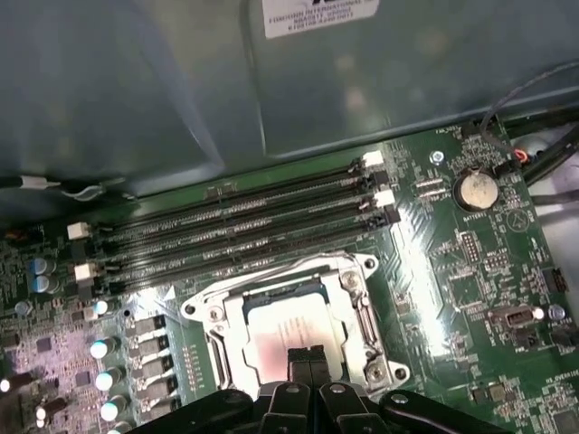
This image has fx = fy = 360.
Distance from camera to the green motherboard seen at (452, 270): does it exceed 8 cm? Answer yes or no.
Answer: yes
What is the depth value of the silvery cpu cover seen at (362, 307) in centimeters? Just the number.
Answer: 17.7
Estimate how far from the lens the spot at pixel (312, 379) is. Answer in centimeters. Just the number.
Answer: 12.8
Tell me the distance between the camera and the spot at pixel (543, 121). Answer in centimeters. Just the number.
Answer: 21.5
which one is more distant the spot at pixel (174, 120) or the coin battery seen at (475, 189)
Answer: coin battery seen at (475, 189)
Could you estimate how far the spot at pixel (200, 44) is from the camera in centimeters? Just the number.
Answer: 9.2
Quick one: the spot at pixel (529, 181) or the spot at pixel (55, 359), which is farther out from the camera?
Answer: spot at pixel (529, 181)
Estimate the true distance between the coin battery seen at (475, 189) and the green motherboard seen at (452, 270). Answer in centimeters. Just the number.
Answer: 4.4
